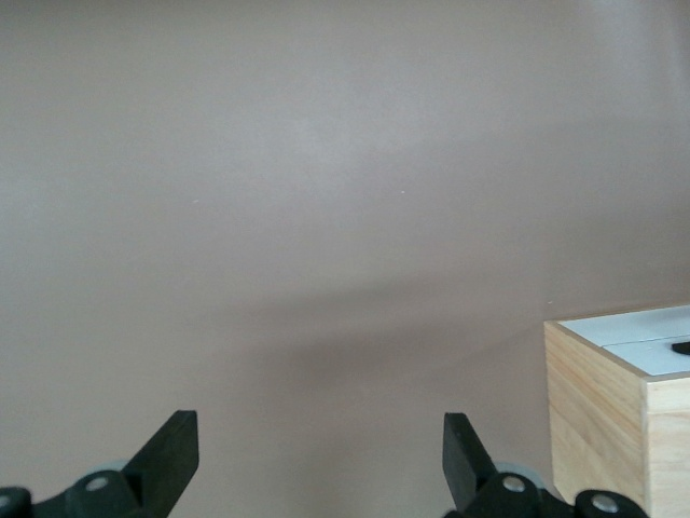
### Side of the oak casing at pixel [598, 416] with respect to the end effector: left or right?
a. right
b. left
a

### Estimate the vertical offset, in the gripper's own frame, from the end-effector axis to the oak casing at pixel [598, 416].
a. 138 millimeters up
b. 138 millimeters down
b

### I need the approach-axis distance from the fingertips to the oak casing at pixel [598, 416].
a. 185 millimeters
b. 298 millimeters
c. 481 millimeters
b

